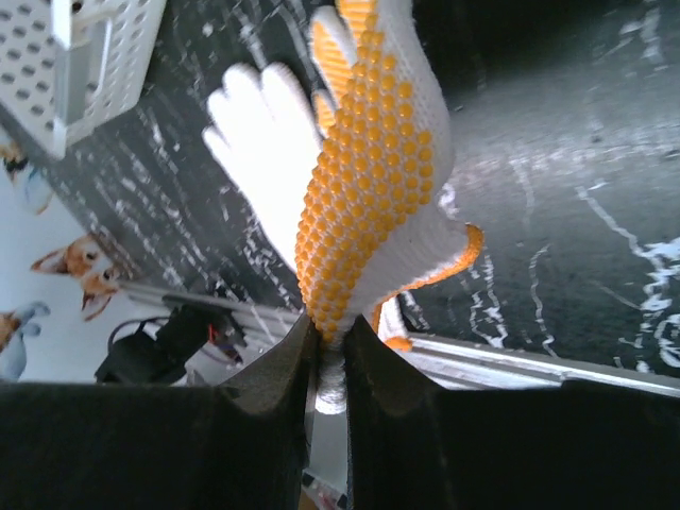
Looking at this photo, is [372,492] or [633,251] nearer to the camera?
[372,492]

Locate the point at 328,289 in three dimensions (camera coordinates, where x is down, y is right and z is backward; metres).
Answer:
(0.008, -0.003, -0.114)

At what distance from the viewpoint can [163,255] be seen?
577mm

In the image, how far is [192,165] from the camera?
0.38 m

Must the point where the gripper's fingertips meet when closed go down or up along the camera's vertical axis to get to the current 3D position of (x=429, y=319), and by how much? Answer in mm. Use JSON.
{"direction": "down", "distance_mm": 26}

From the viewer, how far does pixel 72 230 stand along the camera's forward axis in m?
0.78

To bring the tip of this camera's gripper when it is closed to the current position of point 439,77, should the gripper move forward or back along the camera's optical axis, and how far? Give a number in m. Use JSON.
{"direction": "forward", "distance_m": 0.046}

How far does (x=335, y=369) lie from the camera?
125 mm

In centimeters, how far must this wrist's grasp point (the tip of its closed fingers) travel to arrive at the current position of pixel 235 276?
34.9

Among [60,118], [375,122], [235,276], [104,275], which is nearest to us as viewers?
[375,122]

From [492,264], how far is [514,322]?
47mm

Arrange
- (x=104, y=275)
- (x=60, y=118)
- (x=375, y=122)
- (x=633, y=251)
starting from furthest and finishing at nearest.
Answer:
(x=104, y=275)
(x=60, y=118)
(x=633, y=251)
(x=375, y=122)

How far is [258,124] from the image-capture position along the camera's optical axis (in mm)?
282

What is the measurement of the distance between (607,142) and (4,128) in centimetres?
81.6

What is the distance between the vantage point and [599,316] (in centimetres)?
22.5

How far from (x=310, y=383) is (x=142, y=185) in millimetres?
443

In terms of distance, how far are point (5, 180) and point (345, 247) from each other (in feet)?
2.77

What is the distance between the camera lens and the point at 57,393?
1.26 inches

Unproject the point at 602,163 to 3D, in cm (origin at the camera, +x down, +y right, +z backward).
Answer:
(-4.1, 11.2, -17.7)

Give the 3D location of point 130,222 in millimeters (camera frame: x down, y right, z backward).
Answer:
(-51, -292, -575)

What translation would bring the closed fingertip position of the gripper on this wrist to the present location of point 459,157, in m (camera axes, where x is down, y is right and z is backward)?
(-0.072, 0.064, -0.067)

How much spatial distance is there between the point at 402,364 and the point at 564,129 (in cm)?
14.4

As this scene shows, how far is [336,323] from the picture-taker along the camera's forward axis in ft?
0.39

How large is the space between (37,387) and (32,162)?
81.7 centimetres

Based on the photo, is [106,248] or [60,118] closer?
[60,118]

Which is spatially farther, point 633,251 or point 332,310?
point 633,251

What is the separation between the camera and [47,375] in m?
0.76
